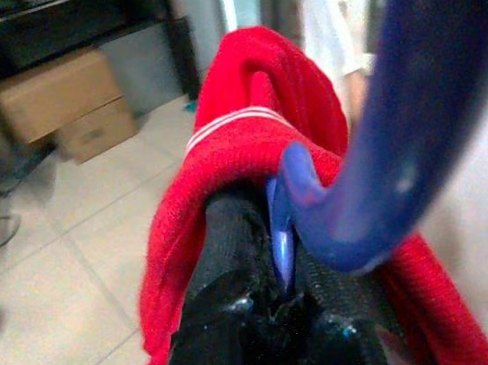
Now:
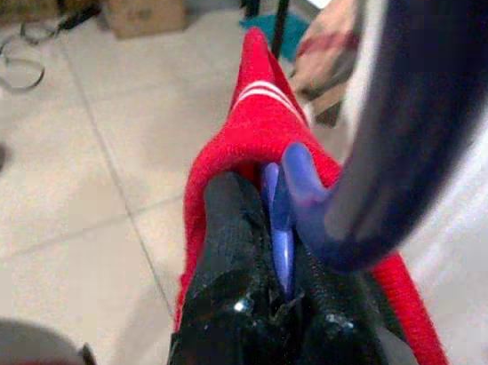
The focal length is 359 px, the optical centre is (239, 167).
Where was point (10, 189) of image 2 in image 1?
[10, 351]
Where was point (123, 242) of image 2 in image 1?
[136, 363]
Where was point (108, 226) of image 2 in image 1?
[117, 352]
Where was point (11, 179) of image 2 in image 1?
[9, 341]
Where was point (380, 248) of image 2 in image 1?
on the gripper
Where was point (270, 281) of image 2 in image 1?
on the gripper
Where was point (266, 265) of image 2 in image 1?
on the gripper
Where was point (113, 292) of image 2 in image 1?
out of view
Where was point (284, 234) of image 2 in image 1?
on the gripper
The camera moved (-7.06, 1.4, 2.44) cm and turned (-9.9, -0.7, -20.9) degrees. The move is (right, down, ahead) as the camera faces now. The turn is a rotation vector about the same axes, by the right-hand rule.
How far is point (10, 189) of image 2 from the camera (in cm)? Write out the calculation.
Match in image 1: (10, 351)
Lens distortion: small
With the camera's turn undone = (10, 351) rotated by (9.9, 0.7, 20.9) degrees = (-10, 194)
Parallax in x = -10 - 10 = -20 px
Pixels from centre = -10 - 239 = -249 px
Depth = (focal length · move right - pixels from centre · move ahead) / parallax = (359 · (-7.06) - (-249) · 2.44) / (-20) = (-2534.54 - (-607.56)) / (-20) = -1926.98 / (-20) = 96.3 cm
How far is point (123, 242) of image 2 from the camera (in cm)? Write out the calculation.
Match in image 1: (136, 363)
Lens distortion: small
With the camera's turn undone = (136, 363) rotated by (9.9, 0.7, 20.9) degrees = (99, 245)
Parallax in x = 99 - 123 = -24 px
Pixels from centre = 99 - 239 = -140 px
Depth = (focal length · move right - pixels from centre · move ahead) / parallax = (359 · (-7.06) - (-140) · 2.44) / (-24) = (-2534.54 - (-341.6)) / (-24) = -2192.94 / (-24) = 91.4 cm
